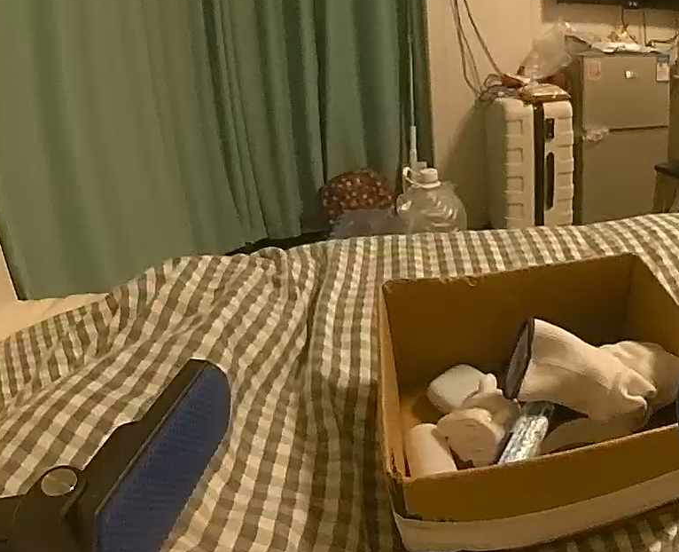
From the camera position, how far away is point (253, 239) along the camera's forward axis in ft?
8.323

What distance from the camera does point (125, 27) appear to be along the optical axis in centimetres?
134.8

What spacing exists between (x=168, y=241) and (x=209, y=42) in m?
1.003

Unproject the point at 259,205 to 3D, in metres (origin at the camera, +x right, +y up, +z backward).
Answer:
(-0.379, 0.319, -2.521)

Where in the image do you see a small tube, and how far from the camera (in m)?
(525, 429), 0.348 m

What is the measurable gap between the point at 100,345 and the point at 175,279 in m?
0.095

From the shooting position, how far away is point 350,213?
2.265m

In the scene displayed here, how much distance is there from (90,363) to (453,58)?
217.1 cm

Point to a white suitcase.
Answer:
[532, 159]

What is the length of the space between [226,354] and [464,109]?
2.116m

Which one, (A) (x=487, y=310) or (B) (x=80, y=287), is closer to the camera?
(A) (x=487, y=310)

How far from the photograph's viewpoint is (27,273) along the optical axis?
3.003 ft

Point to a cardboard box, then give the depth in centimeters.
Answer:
[545,478], 26.7 centimeters

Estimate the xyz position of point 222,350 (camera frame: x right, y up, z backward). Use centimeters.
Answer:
(-9.2, -5.8, -41.4)

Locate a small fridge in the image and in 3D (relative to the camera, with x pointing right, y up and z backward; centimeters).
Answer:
(616,128), at (106.6, 56.7, -186.3)

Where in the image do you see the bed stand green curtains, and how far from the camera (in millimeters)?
[191,3], 2000 millimeters

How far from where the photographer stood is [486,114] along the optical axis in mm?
2150

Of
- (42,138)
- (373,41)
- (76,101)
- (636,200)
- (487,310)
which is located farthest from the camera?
(373,41)

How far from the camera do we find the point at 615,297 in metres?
0.427

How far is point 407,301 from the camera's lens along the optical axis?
0.431m

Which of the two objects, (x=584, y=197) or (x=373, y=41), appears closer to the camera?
(x=584, y=197)

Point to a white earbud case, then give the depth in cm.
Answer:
[461, 387], 43.0 cm

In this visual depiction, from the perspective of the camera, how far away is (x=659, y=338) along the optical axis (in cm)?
37.6
